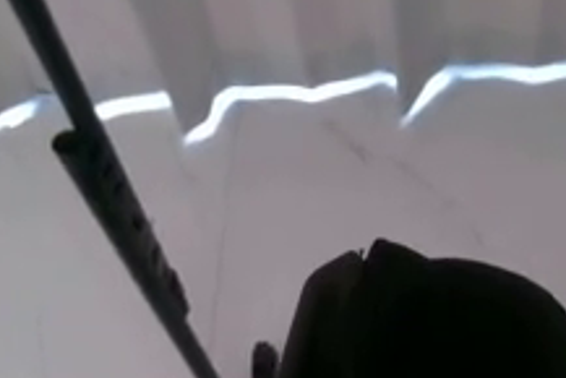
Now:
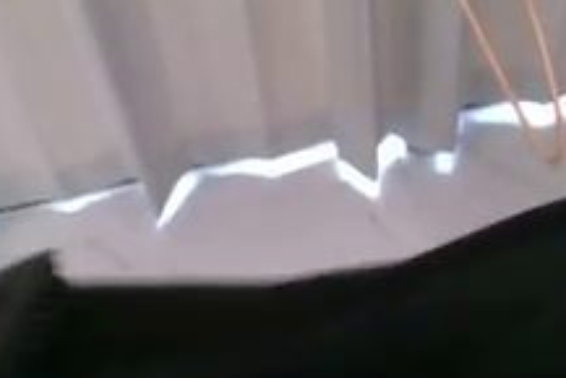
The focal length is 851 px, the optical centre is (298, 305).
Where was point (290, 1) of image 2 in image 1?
out of view
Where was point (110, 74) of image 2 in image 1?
out of view
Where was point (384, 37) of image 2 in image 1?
out of view
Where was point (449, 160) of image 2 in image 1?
out of view
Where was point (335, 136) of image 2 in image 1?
out of view
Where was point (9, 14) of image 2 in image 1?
out of view
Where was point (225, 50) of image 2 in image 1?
out of view
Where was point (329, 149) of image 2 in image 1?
out of view
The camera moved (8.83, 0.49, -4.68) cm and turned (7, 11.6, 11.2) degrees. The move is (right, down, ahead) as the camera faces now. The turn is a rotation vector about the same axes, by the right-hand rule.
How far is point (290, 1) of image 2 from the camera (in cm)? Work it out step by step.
Match in image 1: out of view, so can't triangulate
Estimated depth ≈ 140.6 cm
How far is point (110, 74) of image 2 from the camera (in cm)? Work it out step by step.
Match in image 1: out of view, so can't triangulate
Estimated depth ≈ 136.1 cm
